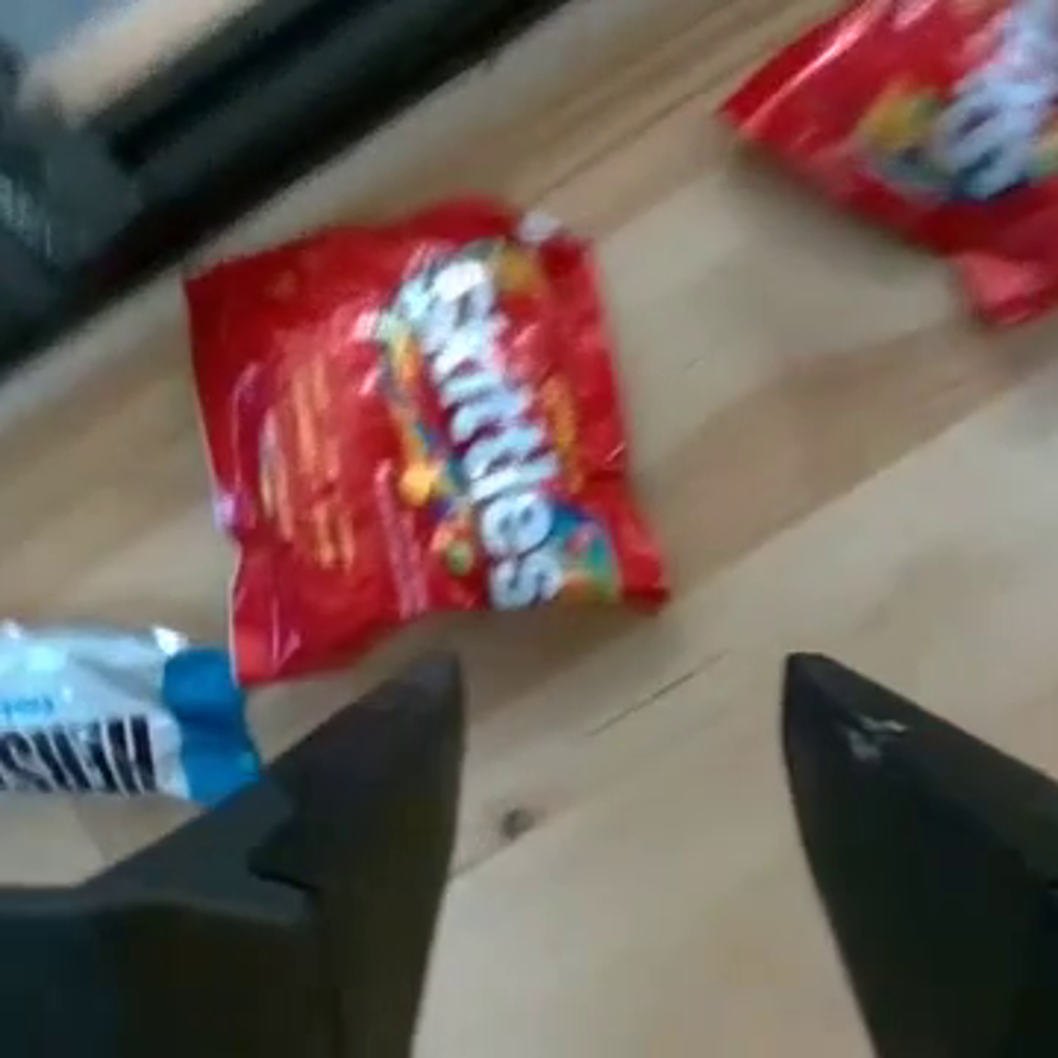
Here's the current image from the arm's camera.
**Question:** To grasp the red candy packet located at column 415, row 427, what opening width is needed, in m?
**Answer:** About 0.068 m

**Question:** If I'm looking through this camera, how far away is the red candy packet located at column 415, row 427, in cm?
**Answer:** About 15.2 cm

